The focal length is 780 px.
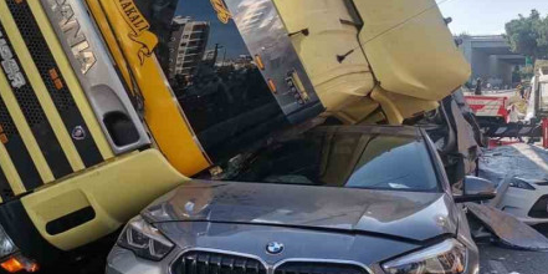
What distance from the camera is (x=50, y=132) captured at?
4513 millimetres

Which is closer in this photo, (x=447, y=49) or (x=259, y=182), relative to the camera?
(x=259, y=182)

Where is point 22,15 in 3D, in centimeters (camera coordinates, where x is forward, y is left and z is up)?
(450, 139, 67)

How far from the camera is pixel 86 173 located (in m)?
4.51

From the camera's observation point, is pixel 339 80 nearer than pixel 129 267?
No

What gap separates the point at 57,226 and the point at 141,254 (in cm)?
98

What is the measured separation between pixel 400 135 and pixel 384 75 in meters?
0.51

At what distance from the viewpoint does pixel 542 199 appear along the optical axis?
9.21m

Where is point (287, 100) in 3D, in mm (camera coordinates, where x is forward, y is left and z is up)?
(4891, -88, 226)

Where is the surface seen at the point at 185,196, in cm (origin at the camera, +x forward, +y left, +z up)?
(447, 50, -34)

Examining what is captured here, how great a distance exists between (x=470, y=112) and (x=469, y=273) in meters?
9.35

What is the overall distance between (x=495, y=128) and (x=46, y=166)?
15225 millimetres

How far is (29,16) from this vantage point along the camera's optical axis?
4.49 metres

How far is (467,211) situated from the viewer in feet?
27.6

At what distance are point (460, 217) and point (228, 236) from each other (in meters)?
1.41

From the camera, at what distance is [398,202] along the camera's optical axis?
14.1ft

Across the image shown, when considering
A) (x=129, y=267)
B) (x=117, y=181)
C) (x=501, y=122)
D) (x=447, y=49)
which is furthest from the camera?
(x=501, y=122)

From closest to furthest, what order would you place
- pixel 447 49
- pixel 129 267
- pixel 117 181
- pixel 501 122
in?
pixel 129 267 → pixel 117 181 → pixel 447 49 → pixel 501 122

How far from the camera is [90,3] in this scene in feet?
14.9

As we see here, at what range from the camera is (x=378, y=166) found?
4.97 m

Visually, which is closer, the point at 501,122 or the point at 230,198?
the point at 230,198

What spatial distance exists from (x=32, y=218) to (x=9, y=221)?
0.46 ft

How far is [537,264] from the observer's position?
24.4 feet
